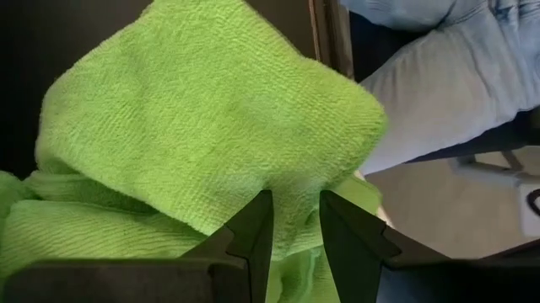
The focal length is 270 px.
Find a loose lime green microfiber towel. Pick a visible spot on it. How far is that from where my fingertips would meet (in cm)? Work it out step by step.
Where the fingertips would meet: at (297, 201), depth ≈ 11.0 cm
Loose lime green microfiber towel: at (211, 126), depth ≈ 10.9 cm
Forward = object depth − fingertip depth = 10.9 − 11.0 = -0.1 cm
Right of the fingertips ≈ -3.5 cm
Down from the fingertips ≈ -3.0 cm
Total distance = √(forward² + right² + down²) = √((-0.1)² + (-3.5)² + (-3.0)²) = 4.6 cm
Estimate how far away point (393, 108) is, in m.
0.259
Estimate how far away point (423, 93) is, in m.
0.254
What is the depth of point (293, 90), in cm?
10.0
